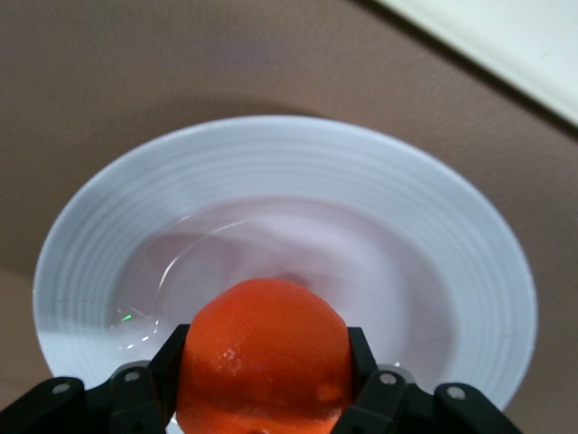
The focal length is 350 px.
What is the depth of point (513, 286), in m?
0.147
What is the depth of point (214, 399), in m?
0.114
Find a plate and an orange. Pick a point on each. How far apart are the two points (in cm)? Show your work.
Plate: pixel (334, 207), depth ≈ 14.8 cm
Orange: pixel (265, 363), depth ≈ 11.5 cm
Offset in the image plane ≈ 5.9 cm
Depth offset = 14.8 − 11.5 = 3.3 cm
Distance = √(offset in the image plane² + depth offset²) = √(5.9² + 3.3²) = 6.8 cm
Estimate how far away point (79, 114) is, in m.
0.142
